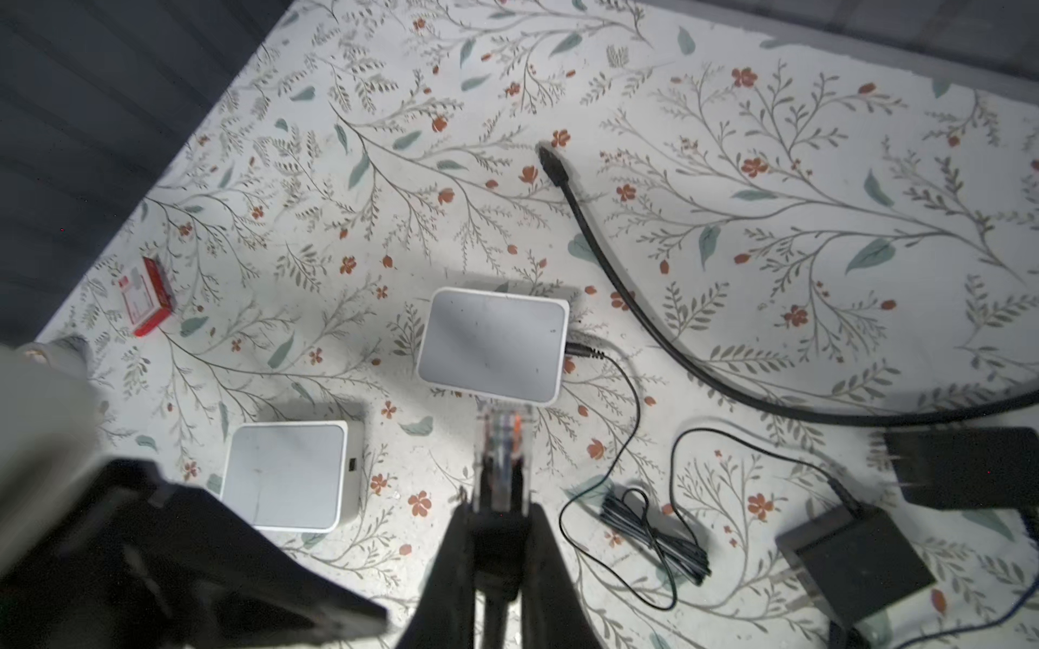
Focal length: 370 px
**How wide must the gripper open to fit around the white switch?**
7.0 cm.

**Figure out the length of the white switch.**
10.4 cm.

**How far are the red packet near (x=148, y=295) and the white switch near (x=494, y=345) from each other?**
35.8 cm.

**What's the camera's distance to the red packet?**
35.8 cm.

